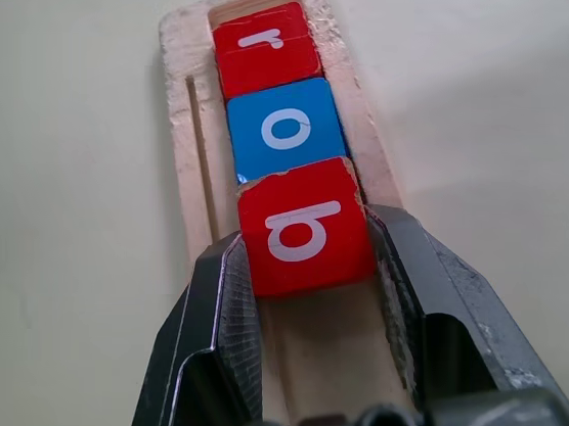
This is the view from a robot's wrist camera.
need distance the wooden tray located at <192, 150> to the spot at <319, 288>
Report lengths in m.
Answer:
around 0.062 m
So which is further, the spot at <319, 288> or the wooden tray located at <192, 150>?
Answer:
the wooden tray located at <192, 150>
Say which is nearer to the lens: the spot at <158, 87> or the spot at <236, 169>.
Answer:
the spot at <236, 169>
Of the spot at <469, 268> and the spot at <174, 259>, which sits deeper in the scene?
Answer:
the spot at <174, 259>
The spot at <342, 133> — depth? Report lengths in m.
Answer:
around 0.120 m
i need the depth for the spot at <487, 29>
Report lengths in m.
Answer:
around 0.130 m
